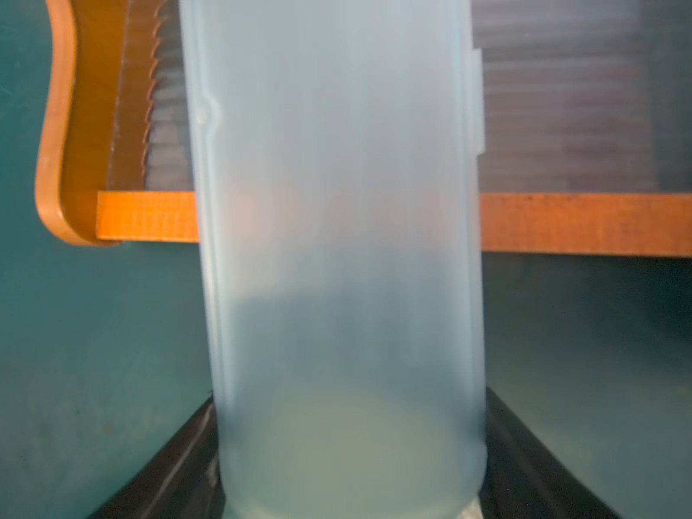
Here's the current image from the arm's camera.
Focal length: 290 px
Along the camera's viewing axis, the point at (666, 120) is 11.8 centimeters out.
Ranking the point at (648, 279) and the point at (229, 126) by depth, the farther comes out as the point at (648, 279).
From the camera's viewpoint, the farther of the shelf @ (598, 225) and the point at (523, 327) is the point at (523, 327).
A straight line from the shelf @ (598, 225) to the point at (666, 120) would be 5.7 centimeters long.
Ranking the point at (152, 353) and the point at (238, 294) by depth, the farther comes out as the point at (152, 353).
